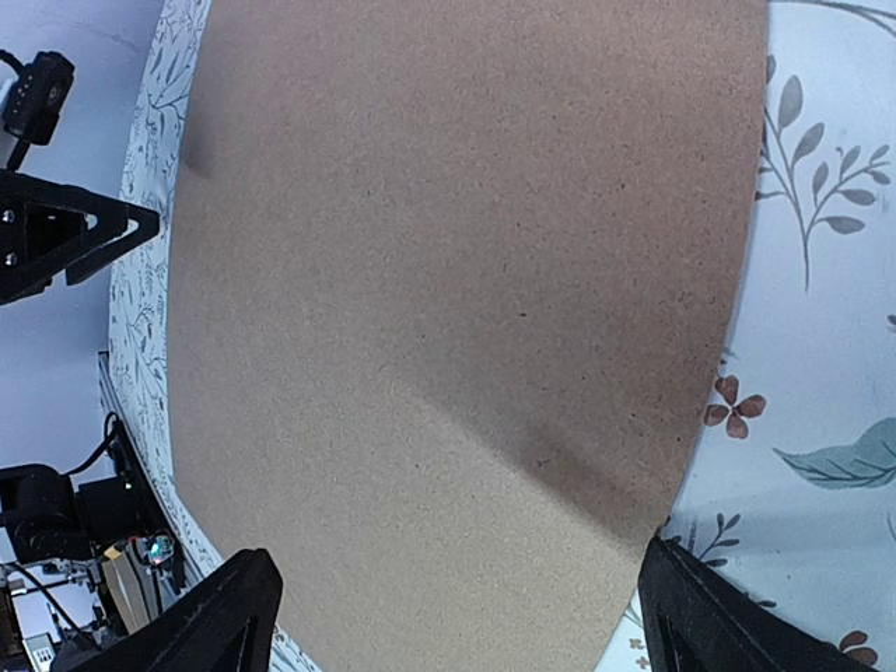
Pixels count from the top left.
For the fingertips to be even with the brown backing board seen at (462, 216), the arm must advance 0.06 metres.
The up/down move of the end effector in its own frame that lines it up with the brown backing board is 0.06 metres up.
